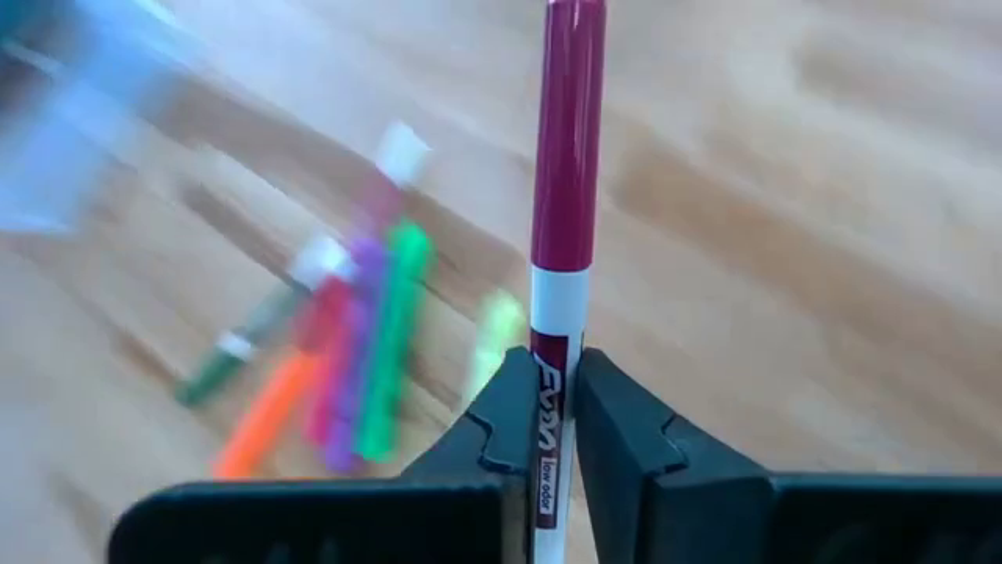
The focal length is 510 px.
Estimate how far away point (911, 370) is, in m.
0.211
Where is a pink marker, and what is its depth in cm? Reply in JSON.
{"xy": [561, 57], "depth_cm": 8.4}
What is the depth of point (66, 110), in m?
0.371
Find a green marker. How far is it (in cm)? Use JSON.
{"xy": [412, 248], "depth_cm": 26.8}
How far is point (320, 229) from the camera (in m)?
0.301
